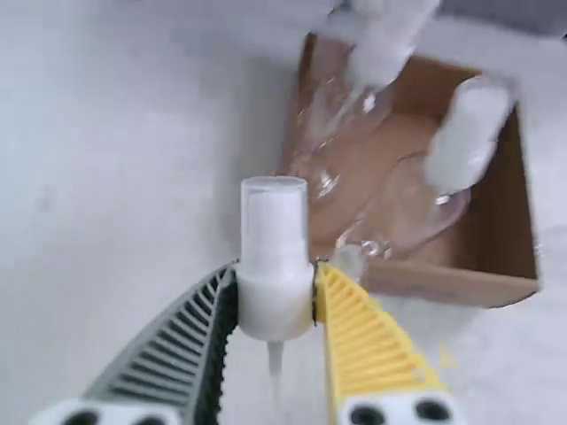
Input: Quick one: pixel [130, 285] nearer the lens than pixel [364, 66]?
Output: No
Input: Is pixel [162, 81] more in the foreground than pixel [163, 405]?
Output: No
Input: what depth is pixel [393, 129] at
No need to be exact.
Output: It's 33cm away.
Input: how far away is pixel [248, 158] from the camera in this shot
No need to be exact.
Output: It's about 29cm away.
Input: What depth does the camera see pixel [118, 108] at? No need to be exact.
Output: 29cm or so.
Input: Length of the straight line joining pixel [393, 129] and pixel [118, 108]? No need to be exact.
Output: 21cm
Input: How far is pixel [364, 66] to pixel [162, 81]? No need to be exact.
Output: It comes to 19cm.
